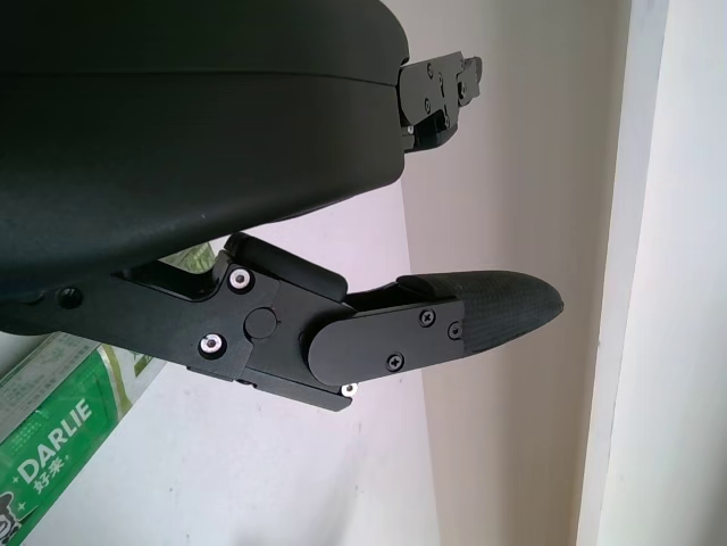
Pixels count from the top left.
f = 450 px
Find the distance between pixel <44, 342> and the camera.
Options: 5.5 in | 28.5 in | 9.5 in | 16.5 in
5.5 in
